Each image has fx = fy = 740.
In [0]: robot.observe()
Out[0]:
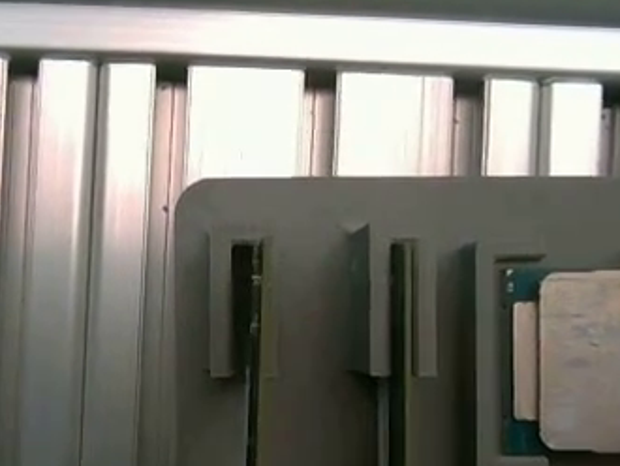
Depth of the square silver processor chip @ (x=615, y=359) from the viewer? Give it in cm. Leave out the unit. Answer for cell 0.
18.5
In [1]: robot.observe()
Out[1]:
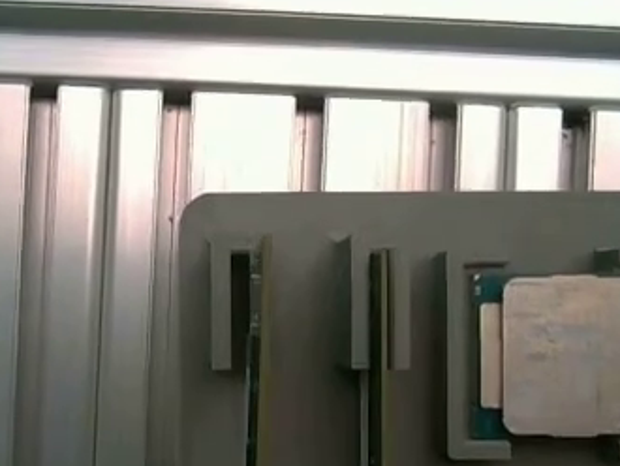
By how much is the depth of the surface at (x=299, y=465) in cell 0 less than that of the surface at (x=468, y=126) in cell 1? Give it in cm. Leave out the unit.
5.0
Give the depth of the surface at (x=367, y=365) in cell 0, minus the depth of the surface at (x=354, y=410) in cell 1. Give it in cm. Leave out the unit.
-4.0
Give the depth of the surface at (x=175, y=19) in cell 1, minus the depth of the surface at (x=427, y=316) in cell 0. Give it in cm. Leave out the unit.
5.6
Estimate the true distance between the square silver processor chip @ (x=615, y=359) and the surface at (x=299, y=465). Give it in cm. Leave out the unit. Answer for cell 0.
7.9
